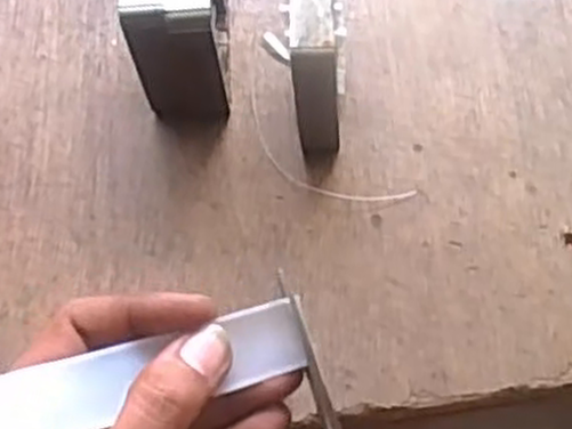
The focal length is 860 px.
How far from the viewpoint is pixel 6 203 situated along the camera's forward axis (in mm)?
412

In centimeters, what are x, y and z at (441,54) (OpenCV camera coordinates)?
(8.0, -8.2, 42.8)

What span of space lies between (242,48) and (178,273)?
123mm

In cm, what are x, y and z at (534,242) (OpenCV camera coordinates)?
(11.2, 1.3, 37.9)

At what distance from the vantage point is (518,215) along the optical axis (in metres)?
0.385

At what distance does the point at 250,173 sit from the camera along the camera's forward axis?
407mm

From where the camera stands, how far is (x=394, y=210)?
0.392 metres

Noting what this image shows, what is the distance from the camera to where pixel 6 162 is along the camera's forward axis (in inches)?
16.58

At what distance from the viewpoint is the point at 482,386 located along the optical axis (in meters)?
0.354

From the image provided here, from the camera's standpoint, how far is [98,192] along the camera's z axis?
0.409 m

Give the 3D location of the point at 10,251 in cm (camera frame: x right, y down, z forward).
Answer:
(-11.6, 1.4, 40.0)

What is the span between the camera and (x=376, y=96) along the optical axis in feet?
1.374

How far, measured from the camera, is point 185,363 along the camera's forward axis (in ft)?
1.003
